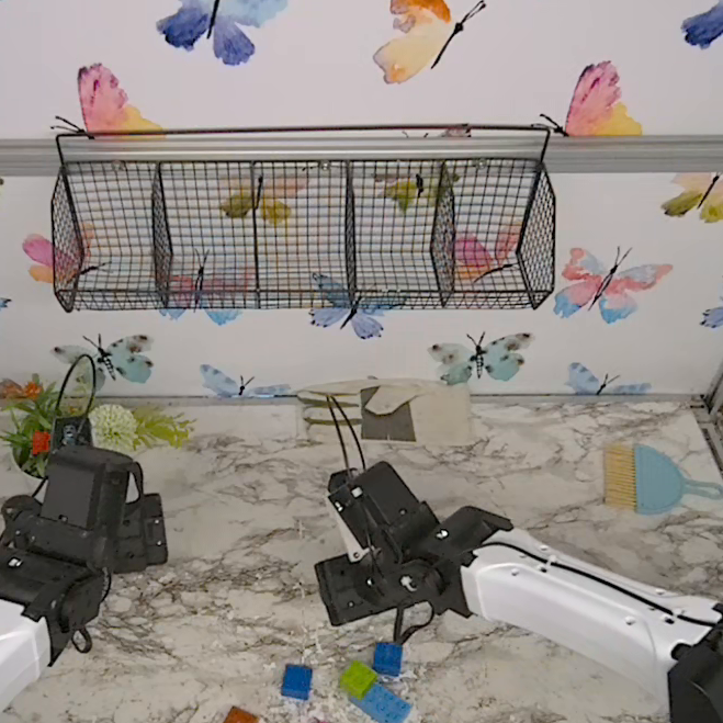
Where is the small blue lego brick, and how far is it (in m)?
(295, 681), 0.933 m
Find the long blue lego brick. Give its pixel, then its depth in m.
(382, 704), 0.921 m
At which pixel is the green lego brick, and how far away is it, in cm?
(358, 678), 91.8 cm
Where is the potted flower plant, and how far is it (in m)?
(34, 408), 0.983 m
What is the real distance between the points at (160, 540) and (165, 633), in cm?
24.9
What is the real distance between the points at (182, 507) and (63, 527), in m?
0.493
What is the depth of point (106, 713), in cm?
92.9
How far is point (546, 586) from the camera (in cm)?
58.7
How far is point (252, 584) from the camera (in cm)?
103.7
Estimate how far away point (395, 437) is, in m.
1.199
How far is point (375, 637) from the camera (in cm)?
98.9
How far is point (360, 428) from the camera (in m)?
1.198
